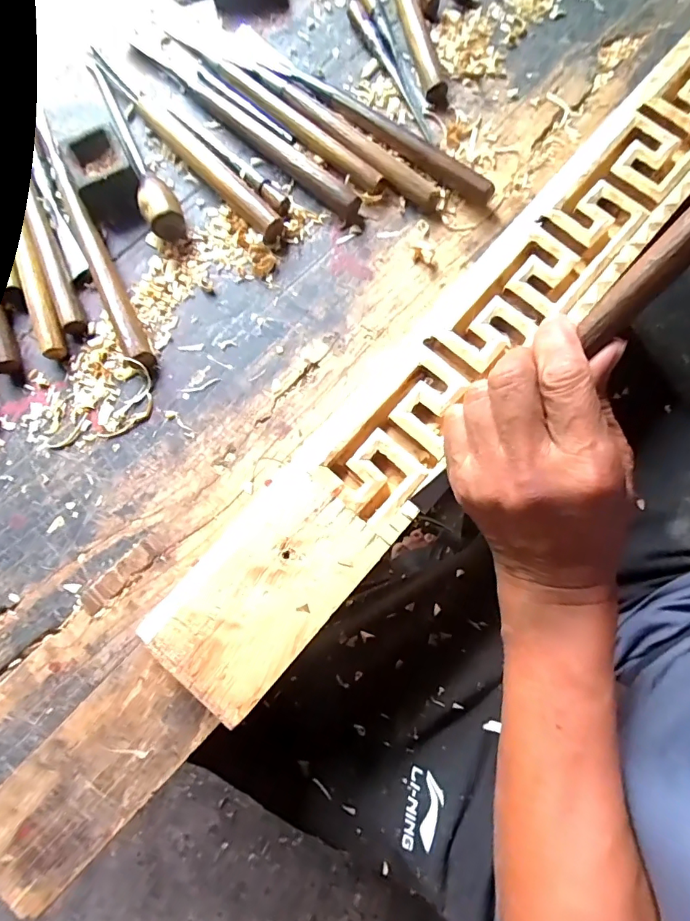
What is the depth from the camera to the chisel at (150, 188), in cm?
36.5
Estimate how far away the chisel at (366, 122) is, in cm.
36.6
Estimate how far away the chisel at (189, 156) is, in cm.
36.7
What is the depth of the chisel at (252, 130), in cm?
37.0
